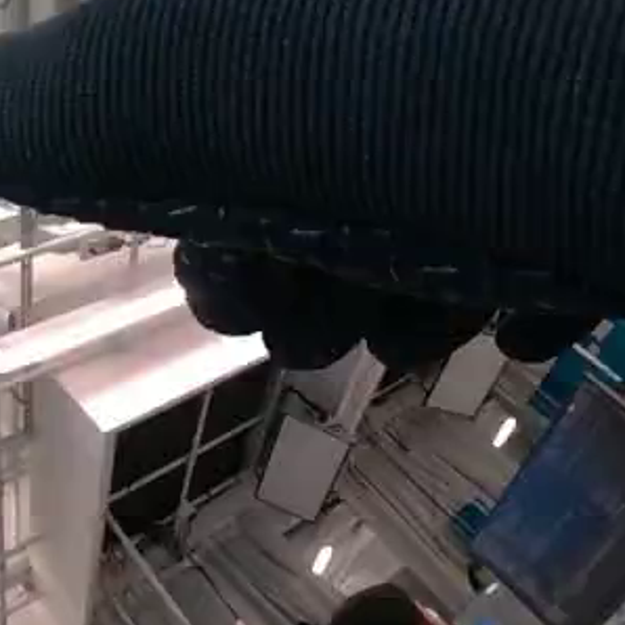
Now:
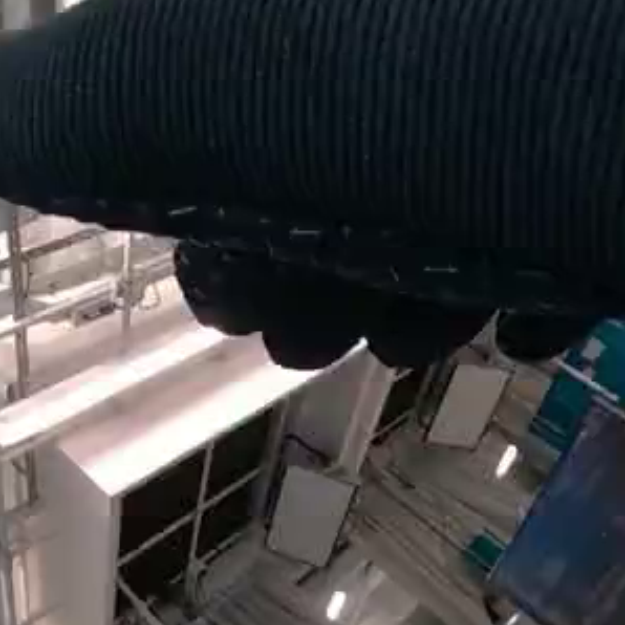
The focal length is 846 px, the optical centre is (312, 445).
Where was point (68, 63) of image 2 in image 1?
on the gripper
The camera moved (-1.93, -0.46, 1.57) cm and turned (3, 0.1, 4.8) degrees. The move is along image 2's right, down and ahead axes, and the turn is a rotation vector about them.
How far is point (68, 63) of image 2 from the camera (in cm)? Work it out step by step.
Same point in image 1: it moves with the camera, so can't triangulate
Depth ≈ 7.4 cm
